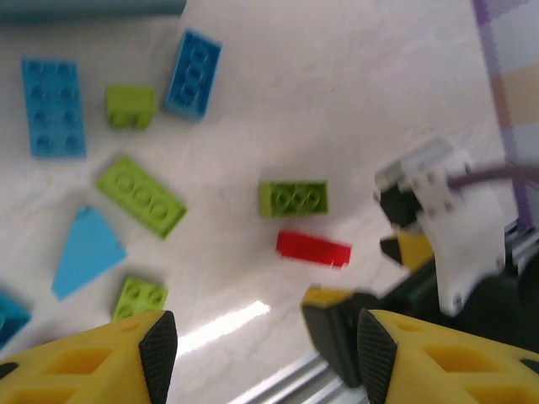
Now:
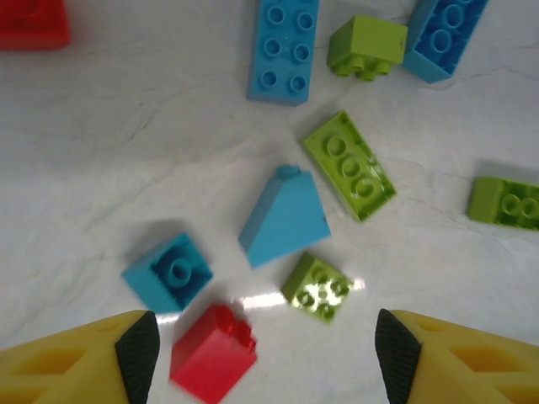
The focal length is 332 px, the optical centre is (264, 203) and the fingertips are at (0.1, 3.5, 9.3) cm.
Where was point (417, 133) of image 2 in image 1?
[201, 161]
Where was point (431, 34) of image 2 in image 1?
[181, 87]
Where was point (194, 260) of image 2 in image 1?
[9, 309]
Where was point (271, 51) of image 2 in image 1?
[40, 121]
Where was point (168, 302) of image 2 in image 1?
out of view
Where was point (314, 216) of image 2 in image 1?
[108, 244]
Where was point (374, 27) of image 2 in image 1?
[124, 91]
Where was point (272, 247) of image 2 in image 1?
[75, 278]
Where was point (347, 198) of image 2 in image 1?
[148, 223]
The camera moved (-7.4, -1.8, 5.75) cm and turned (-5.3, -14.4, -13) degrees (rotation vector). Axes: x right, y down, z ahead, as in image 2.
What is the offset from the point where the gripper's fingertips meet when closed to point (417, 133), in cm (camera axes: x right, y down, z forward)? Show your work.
Same point in image 1: (201, 161)
Lens distortion: small
With the camera's turn undone = (201, 161) rotated by (5.3, 14.4, 13) degrees = (299, 126)
Disparity in x = 299 - 417 = -118 px
Pixels from centre = 299 - 264 = 35 px
Depth = (focal length · move right - pixels from centre · move ahead) / disparity = (332 · (-7.4) - 35 · 5.75) / (-118) = (-2456.8 - 201.25) / (-118) = -2658.05 / (-118) = 22.5 cm
Right of the camera = (x - centre x) · depth / focal length = (417 - 264) · 22.5 / 332 = 10.4 cm
Down from the camera = (y - centre y) · depth / focal length = (133 - 203) · 22.5 / 332 = -4.7 cm
From the fingertips = (right, down, depth) - fingertips = (10.4, -4.7, 22.5) - (0.1, 3.5, 9.3) = (10.3, -8.2, 13.2) cm
If I closed now, would that point be between the fingertips? no
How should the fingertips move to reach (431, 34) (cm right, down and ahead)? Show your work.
Same point in image 1: (181, 87)
Lens distortion: small
With the camera's turn undone = (181, 87) rotated by (5.3, 14.4, 13) degrees = (296, 48)
Disparity in x = 296 - 431 = -135 px
Pixels from centre = 296 - 264 = 32 px
Depth = (focal length · move right - pixels from centre · move ahead) / disparity = (332 · (-7.4) - 32 · 5.75) / (-135) = (-2456.8 - 184) / (-135) = -2640.8 / (-135) = 19.6 cm
Right of the camera ≈ 10.0 cm
Down from the camera ≈ -10.1 cm
From the fingertips = (right, down, depth) - fingertips = (10.0, -10.1, 19.6) - (0.1, 3.5, 9.3) = (9.9, -13.6, 10.3) cm
If I closed now, would that point be between the fingertips? no
